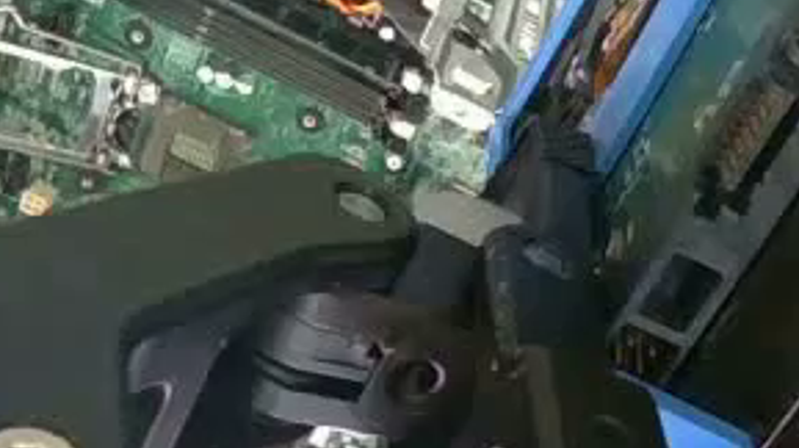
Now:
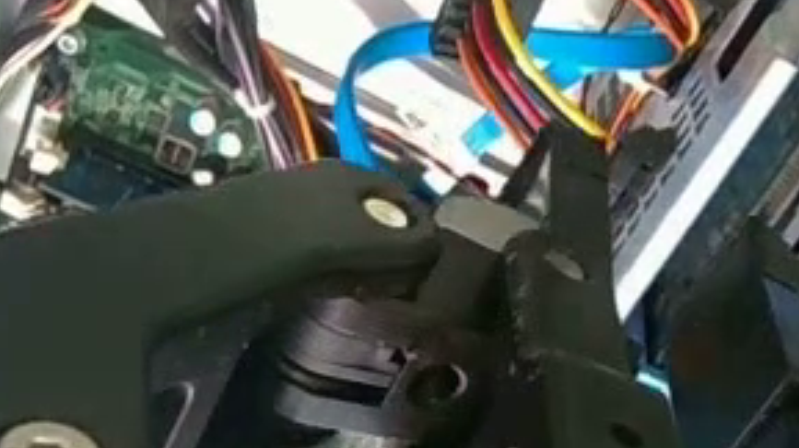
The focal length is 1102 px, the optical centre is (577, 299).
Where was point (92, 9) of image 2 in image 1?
out of view
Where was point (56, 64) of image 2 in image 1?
out of view
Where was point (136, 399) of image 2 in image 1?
on the gripper
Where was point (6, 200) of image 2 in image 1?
out of view
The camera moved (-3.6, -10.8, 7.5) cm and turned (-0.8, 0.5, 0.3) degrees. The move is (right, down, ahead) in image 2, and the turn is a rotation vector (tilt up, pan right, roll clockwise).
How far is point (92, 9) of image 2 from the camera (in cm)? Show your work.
Match in image 1: out of view, so can't triangulate
Depth ≈ 31.9 cm
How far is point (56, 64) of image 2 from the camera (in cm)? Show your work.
Match in image 1: out of view, so can't triangulate
Depth ≈ 31.6 cm
